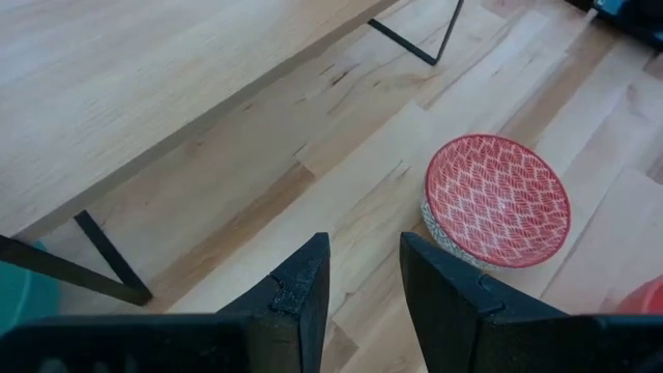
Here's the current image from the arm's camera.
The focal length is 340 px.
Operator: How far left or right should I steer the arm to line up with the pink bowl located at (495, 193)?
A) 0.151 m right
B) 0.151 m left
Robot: A
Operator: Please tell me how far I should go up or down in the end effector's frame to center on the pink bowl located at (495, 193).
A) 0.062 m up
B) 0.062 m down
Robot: B
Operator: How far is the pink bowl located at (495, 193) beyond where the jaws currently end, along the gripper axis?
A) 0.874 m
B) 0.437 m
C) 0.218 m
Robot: C
